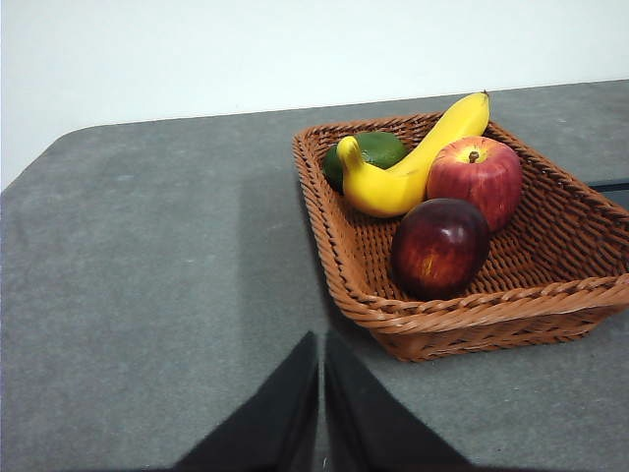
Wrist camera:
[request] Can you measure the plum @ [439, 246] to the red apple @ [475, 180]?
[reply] 7.8 centimetres
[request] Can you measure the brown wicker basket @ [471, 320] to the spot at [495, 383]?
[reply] 6.4 centimetres
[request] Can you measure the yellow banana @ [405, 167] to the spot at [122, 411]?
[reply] 27.0 centimetres
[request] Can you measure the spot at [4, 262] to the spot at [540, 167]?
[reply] 43.8 centimetres
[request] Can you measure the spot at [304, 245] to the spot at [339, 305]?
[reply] 15.8 centimetres
